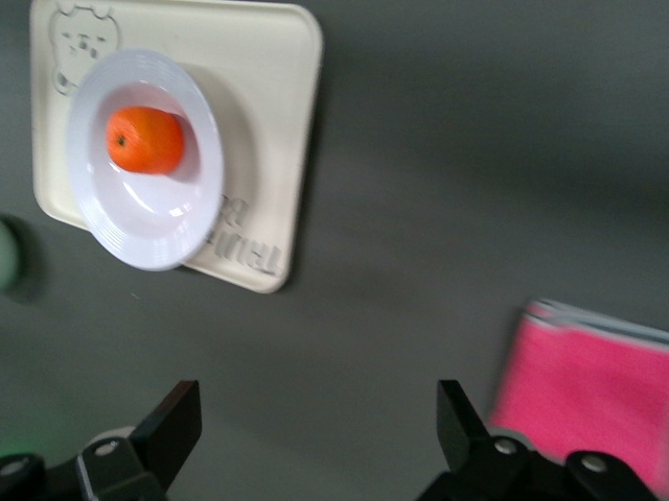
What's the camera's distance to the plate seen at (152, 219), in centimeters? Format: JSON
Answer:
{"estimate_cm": 45.9}
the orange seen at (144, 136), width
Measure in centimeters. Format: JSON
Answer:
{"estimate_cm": 7.1}
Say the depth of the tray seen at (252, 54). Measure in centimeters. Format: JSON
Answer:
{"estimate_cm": 38.3}
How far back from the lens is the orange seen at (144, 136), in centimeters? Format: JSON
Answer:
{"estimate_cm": 38.4}
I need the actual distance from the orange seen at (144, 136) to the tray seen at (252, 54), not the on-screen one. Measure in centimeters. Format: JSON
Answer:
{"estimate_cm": 12.9}
